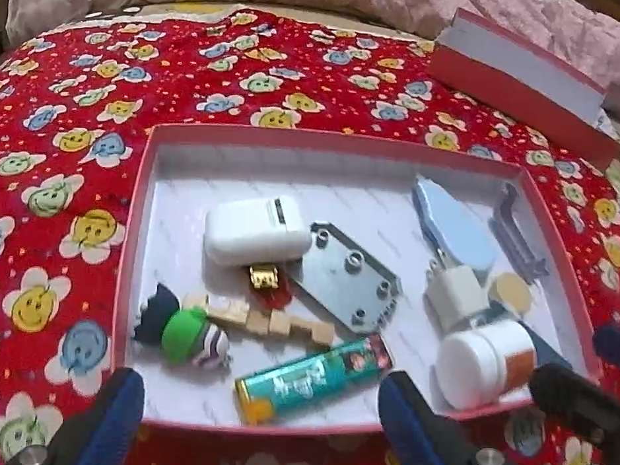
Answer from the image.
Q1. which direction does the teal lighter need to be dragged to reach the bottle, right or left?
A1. right

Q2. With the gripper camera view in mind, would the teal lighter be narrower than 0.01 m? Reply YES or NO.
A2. NO

